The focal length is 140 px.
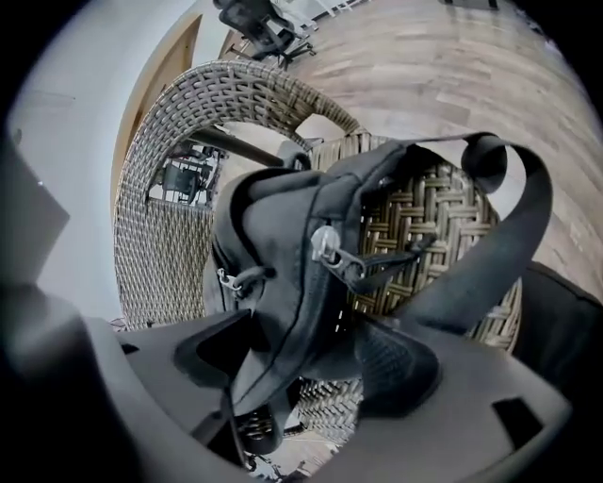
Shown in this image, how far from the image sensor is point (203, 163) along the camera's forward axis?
7.595ft

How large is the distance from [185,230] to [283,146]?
2.778 feet

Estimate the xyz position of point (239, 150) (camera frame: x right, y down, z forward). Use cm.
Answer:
(-29.4, -42.1, 55.2)

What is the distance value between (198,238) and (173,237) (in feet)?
0.172

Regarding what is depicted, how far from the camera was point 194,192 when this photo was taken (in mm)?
1997

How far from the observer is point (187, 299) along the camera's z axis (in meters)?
0.252

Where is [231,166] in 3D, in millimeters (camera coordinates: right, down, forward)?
(-1047, -1091, 1770)

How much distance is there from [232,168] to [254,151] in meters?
1.466

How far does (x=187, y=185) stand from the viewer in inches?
78.53

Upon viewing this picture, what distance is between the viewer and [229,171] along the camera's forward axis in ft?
5.920

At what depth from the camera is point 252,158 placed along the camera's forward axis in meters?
0.638

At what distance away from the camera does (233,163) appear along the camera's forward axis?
5.680ft

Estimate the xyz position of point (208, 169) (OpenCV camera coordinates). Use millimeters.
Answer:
(-1962, -1501, 2409)

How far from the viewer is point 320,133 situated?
64.2 cm

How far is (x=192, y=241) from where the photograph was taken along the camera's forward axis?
252 mm

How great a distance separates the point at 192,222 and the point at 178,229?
0.113ft
